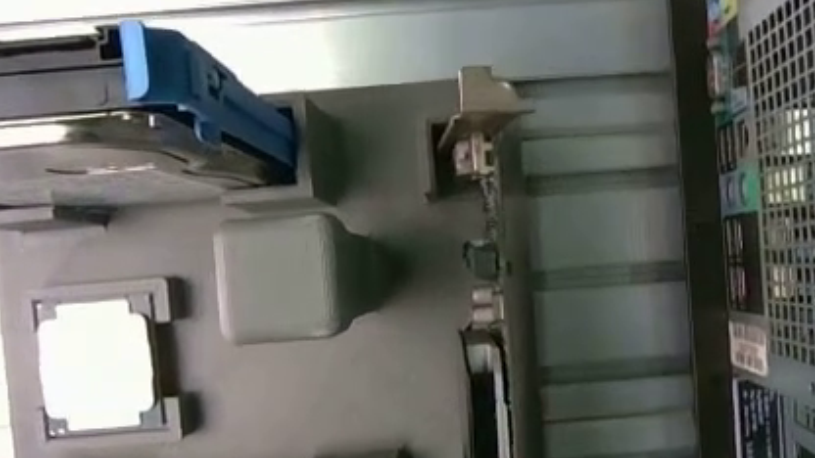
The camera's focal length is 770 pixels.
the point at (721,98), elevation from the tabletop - 1 inch.
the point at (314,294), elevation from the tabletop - 6 inches.
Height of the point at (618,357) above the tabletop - 0 inches.
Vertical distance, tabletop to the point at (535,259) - 0 inches.
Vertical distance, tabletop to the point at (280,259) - 6 inches.
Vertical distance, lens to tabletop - 13 inches.
